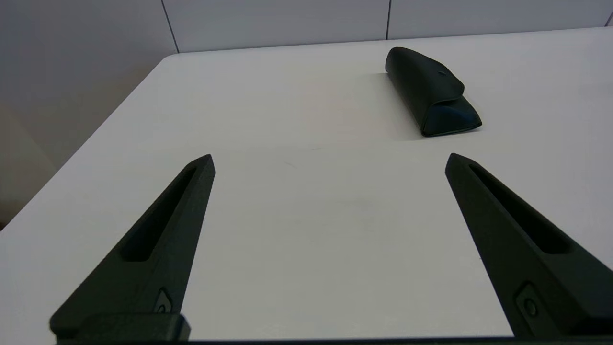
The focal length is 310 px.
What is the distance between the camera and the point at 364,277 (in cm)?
21.8

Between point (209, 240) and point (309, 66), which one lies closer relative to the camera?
point (209, 240)

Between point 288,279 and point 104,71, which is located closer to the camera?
point 288,279

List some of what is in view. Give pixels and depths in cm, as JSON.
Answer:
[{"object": "case", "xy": [431, 91], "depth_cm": 33.2}]

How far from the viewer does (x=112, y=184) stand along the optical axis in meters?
0.31

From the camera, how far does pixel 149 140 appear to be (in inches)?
14.59

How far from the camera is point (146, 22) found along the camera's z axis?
568 mm

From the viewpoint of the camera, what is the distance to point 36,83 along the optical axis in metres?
0.65

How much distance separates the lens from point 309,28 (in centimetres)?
57.7

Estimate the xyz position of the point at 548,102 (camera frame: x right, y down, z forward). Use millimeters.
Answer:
(293, -92, 379)

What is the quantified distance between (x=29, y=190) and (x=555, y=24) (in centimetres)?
132.6

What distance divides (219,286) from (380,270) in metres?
0.12

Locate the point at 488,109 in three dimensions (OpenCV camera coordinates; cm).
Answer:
(21.7, -8.2, 37.6)

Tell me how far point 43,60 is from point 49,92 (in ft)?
0.25

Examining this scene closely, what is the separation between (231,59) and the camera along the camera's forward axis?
1.827 feet

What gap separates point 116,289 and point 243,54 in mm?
575

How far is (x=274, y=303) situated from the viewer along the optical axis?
20.8 cm

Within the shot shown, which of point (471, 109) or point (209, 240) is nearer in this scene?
point (209, 240)
